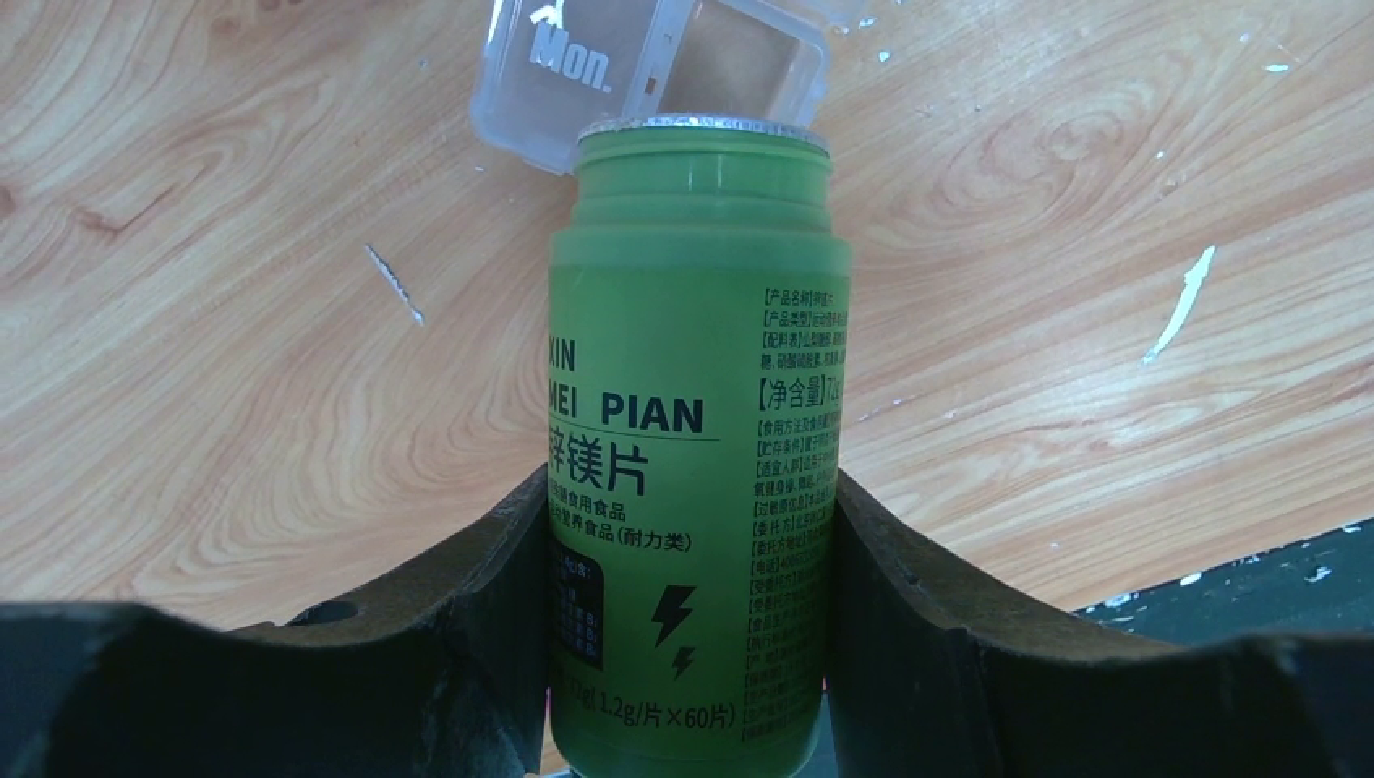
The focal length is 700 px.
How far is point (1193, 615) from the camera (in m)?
0.248
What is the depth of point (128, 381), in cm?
18.5
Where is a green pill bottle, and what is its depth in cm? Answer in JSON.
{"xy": [699, 274], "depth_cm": 9.3}
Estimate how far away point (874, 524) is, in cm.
11.0
